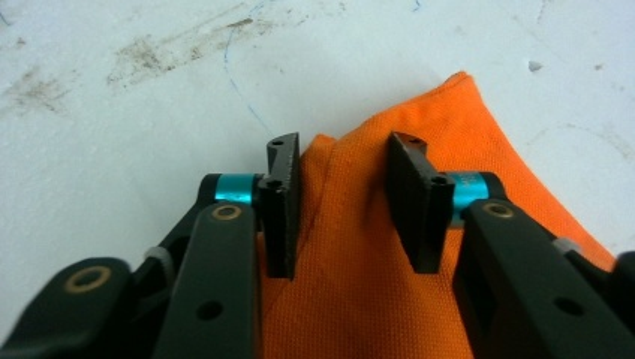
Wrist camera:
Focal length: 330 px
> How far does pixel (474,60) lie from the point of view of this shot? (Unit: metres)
The depth is 0.140 m.
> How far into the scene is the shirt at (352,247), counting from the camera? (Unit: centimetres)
About 9.5 cm from the camera.
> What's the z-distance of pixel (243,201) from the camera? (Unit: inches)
The depth is 3.1 in.
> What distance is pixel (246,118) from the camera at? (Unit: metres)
Estimated at 0.116 m.
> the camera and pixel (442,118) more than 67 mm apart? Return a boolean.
true
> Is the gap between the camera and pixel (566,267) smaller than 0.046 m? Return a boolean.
false
